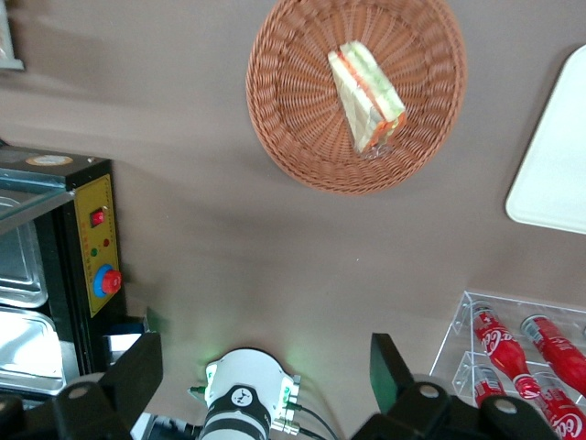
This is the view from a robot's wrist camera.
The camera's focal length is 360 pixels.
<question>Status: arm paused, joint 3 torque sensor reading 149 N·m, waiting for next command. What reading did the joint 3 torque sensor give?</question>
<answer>The joint 3 torque sensor read 149 N·m.</answer>
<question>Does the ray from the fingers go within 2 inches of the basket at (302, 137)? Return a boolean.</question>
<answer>false</answer>
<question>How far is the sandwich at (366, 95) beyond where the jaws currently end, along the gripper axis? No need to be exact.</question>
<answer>~12 inches</answer>
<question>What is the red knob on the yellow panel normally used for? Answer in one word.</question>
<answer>Turning</answer>
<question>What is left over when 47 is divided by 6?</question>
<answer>The remainder is 5.</answer>
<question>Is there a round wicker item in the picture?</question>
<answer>Yes, there is a round wicker item near the top.</answer>
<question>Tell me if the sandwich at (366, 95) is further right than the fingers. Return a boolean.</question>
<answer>true</answer>
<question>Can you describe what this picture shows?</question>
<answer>Seen from above, a grey surface holds a wrapped sandwich in a round woven basket, red bottles in a clear container, a white board and a black and yellow oven-like machine, with a white robot part and dark gripper fingers at the bottom.</answer>
